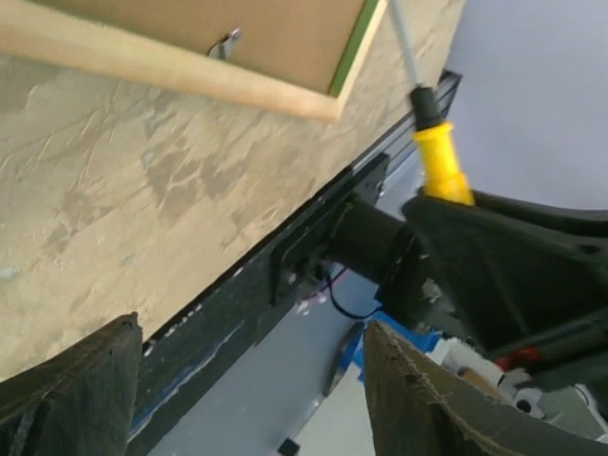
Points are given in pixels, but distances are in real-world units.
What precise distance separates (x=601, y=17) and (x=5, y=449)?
657 mm

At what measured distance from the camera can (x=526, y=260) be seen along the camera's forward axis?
0.237 m

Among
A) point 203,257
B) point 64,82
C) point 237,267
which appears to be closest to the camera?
point 64,82

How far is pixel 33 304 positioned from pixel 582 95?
0.610 meters

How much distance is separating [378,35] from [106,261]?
26.1cm

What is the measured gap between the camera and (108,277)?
0.823 ft

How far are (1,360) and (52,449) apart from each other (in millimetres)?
157

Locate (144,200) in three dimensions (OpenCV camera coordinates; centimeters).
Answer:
(-7.4, -1.2, 24.8)

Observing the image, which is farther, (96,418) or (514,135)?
(514,135)

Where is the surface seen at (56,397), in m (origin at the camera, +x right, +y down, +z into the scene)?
(-0.040, 0.027, 0.085)

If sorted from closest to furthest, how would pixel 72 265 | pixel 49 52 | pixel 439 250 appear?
1. pixel 49 52
2. pixel 72 265
3. pixel 439 250

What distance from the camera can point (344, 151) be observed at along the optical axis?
0.452 metres

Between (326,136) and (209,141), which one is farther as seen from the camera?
(326,136)

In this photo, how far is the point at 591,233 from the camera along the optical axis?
24.7 centimetres

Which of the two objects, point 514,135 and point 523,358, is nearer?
point 523,358

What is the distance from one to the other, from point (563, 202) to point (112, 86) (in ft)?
2.062

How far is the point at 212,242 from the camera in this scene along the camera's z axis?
1.066 feet

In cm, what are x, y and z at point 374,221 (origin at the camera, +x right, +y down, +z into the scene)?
(6.2, -0.6, 48.8)

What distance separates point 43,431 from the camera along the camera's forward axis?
79 mm

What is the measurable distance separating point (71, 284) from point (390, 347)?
0.538 feet

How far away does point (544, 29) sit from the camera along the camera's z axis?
1.987 feet

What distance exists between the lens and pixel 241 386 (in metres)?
0.513

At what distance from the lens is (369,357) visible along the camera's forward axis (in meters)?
0.130
